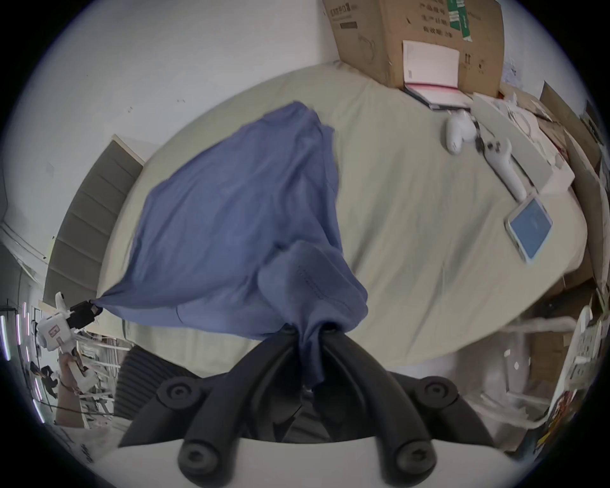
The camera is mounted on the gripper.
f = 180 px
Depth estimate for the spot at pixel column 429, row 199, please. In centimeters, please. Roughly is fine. roughly 21 centimeters
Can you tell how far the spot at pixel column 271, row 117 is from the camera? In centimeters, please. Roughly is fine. roughly 38 centimeters
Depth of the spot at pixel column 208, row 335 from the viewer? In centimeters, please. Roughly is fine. roughly 22 centimeters
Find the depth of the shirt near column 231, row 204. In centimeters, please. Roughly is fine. roughly 29 centimeters
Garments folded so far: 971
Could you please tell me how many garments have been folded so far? So far, 971 garments have been folded.
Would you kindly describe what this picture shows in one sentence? A wide-angle view shows a black gripper holding part of a blue cloth garment spread over a pale green surface, with another gripper holding it at the left and boxes and devices around the edge.
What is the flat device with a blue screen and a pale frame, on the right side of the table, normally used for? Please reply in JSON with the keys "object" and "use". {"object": "tablet-like device", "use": "displaying information on a screen"}
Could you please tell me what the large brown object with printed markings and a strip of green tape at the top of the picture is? A cardboard box
